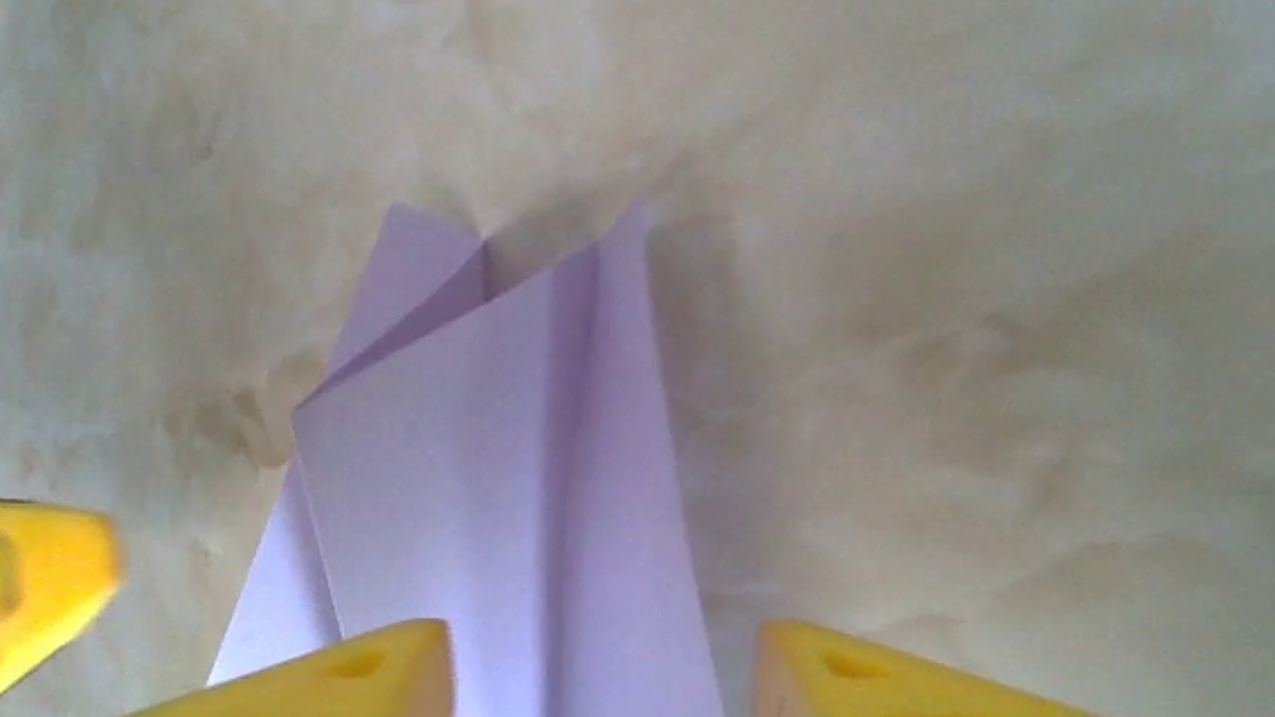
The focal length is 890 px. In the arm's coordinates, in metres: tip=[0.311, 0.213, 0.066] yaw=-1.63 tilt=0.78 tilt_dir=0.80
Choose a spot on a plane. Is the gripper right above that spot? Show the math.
Plane: at (534, 502)
Where the gripper would land: (817, 562)
Offset right in the picture ~ -0.045 m
Offset up in the picture ~ 0.007 m
Picture right, in the arm's axes = (cos(yaw), sin(yaw)) = (cos(-1.63), sin(-1.63)) = (-0.059, -0.998)
Picture up, in the arm's axes = (-sin(yaw), cos(yaw)) = (0.998, -0.059)
Move = offset right * picture right + offset up * picture up = -0.045 * (-0.059, -0.998) + 0.007 * (0.998, -0.059) = (0.010, 0.044) m
Goal = tip + move = (0.311, 0.213) + (0.010, 0.044) = (0.321, 0.257) m
Distance to move = sqrt(0.010**2 + 0.044**2) = 0.045 m
Lined up (within 0.02 m)? 0.045 >= 0.02, so no
